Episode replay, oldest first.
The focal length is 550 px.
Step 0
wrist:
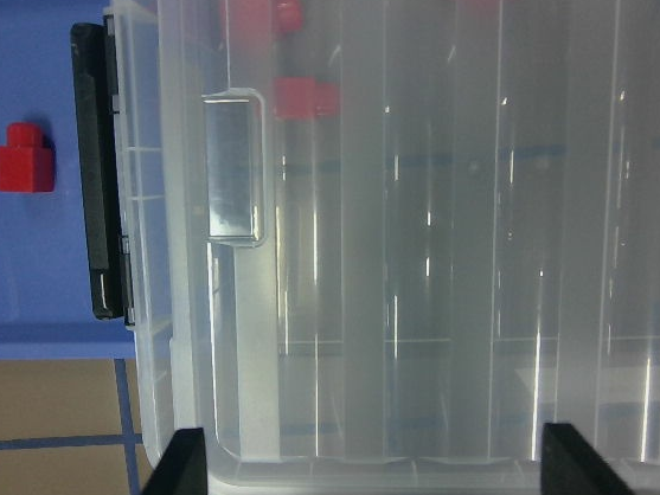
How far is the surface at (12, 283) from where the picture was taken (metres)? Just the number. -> 0.493
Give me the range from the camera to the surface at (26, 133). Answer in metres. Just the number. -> 0.454
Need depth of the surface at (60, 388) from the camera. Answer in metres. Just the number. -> 0.506
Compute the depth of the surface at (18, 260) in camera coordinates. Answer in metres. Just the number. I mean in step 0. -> 0.490
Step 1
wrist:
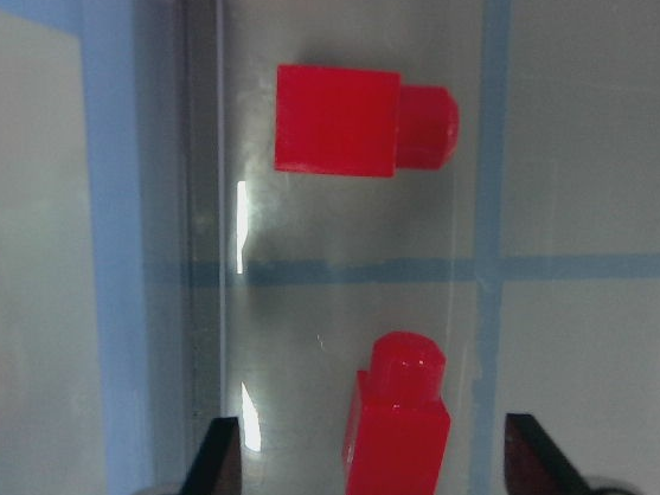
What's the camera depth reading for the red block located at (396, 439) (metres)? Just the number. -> 0.197
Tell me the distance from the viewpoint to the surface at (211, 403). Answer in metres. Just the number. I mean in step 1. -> 0.226
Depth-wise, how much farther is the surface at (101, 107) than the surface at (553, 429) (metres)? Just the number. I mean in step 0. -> 0.183
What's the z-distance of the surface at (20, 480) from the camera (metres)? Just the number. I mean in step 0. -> 0.521
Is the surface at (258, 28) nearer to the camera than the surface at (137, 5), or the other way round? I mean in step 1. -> surface at (137, 5)
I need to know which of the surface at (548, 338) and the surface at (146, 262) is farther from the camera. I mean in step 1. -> surface at (548, 338)
